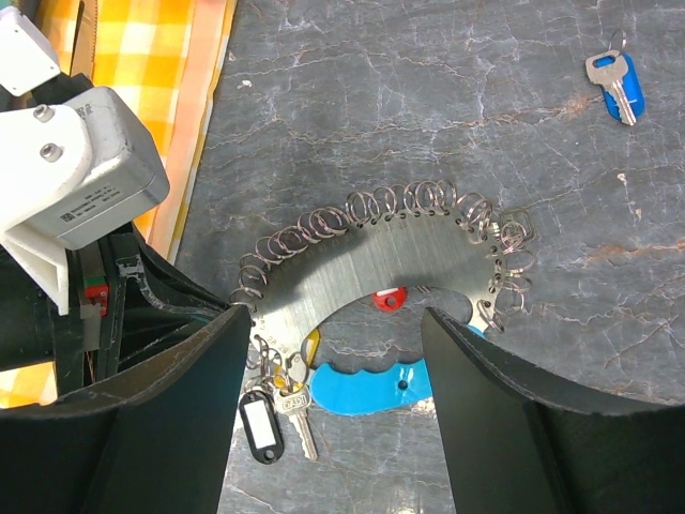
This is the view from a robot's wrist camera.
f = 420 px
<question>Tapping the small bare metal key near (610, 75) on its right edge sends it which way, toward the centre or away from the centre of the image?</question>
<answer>Toward the centre</answer>
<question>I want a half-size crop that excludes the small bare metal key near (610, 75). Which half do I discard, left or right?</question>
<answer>Right</answer>
